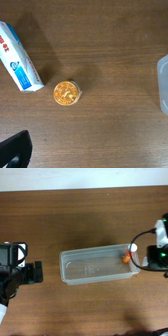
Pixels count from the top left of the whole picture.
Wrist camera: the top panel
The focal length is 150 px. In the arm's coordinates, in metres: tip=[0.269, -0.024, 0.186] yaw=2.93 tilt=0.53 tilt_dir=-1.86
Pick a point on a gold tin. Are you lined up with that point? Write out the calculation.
Gold tin: at (67, 92)
Where the gripper would land: (100, 109)
Offset right in the picture ≈ -0.053 m
Offset up in the picture ≈ 0.031 m
Picture right, in the arm's axes = (cos(yaw), sin(yaw)) = (cos(2.93), sin(2.93)) = (-0.978, 0.210)
Picture up, in the arm's axes = (-sin(yaw), cos(yaw)) = (-0.210, -0.978)
Move = offset right × picture right + offset up × picture up = -0.053 × (-0.978, 0.210) + 0.031 × (-0.210, -0.978) = (0.045, -0.041) m
New position = tip + move = (0.269, -0.024) + (0.045, -0.041) = (0.314, -0.065) m
Distance to move = √(0.045² + (-0.041)²) = 0.061 m
Lined up (within 0.02 m)? 0.061 ≥ 0.02, so no
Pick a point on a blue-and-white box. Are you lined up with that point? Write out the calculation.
Blue-and-white box: at (14, 56)
Where the gripper would land: (100, 109)
Offset right in the picture ≈ -0.139 m
Offset up in the picture ≈ 0.088 m
Picture right, in the arm's axes = (cos(yaw), sin(yaw)) = (cos(2.93), sin(2.93)) = (-0.978, 0.210)
Picture up, in the arm's axes = (-sin(yaw), cos(yaw)) = (-0.210, -0.978)
Move = offset right × picture right + offset up × picture up = -0.139 × (-0.978, 0.210) + 0.088 × (-0.210, -0.978) = (0.117, -0.115) m
New position = tip + move = (0.269, -0.024) + (0.117, -0.115) = (0.386, -0.139) m
Distance to move = √(0.117² + (-0.115)²) = 0.164 m
Lined up (within 0.02 m)? 0.164 ≥ 0.02, so no
